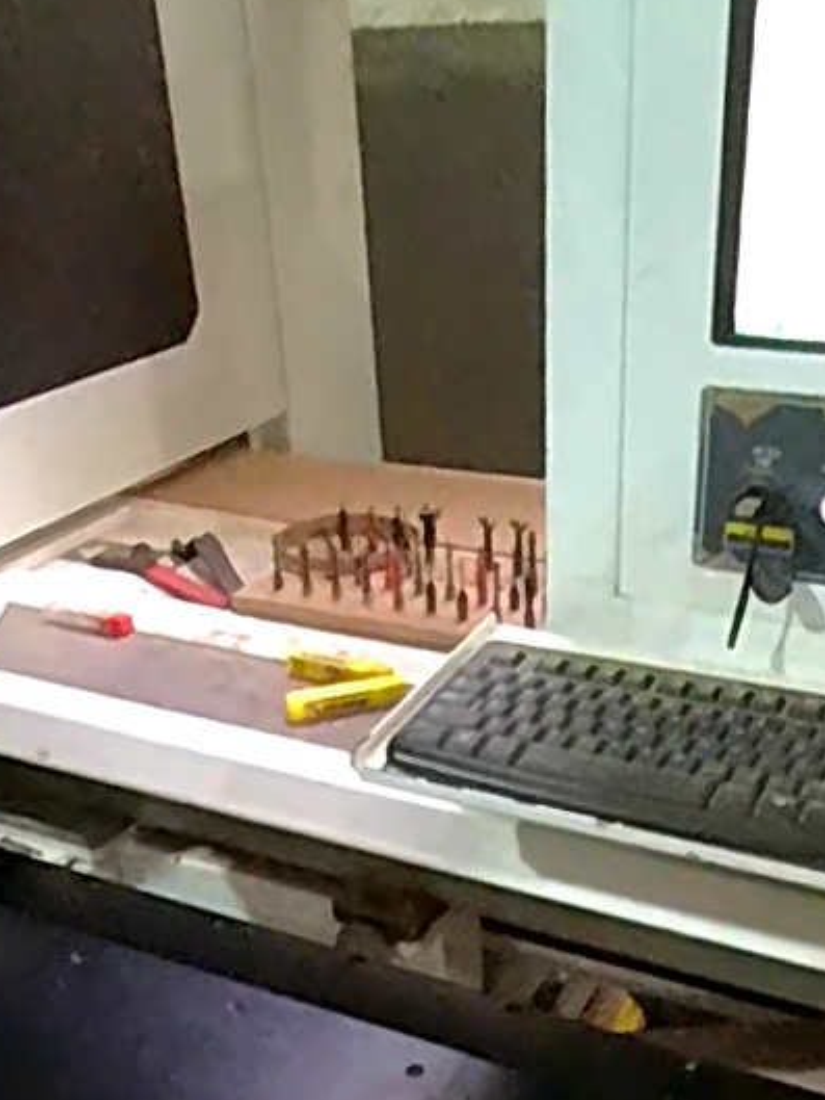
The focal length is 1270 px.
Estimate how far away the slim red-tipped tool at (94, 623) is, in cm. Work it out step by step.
Edges: (44, 621), (135, 626)
True size across the line of sight ≈ 8.3 cm
Apparent size = √((135 − 44)² + (626 − 621)²) = 91 px
Distance = focal length × true size ÷ apparent size = 1270 × 8.3 ÷ 91 = 115.8 cm
